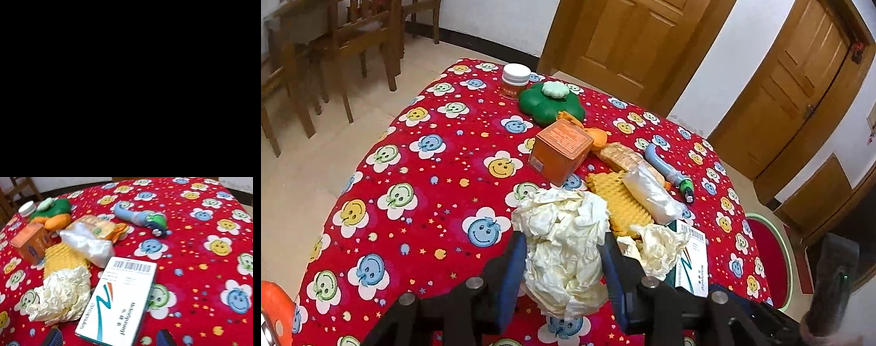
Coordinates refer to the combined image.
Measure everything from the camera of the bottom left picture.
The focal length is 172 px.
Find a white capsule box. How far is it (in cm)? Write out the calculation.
Location: (120, 305)
Edge pixels: (93, 292), (146, 310)
Span in the image = √((146 − 93)² + (310 − 292)²) = 56 px
Real span ≈ 5.0 cm
Distance = focal length × real span / span in the image = 172 × 5.0 / 56 = 15.4 cm
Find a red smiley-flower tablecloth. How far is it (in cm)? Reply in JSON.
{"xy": [211, 291], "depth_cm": 14.9}
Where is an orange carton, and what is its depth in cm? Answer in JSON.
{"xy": [31, 245], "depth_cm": 22.4}
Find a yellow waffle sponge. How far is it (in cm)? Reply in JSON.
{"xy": [63, 258], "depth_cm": 21.2}
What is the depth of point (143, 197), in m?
0.28
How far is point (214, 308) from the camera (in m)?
0.14
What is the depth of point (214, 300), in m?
0.14
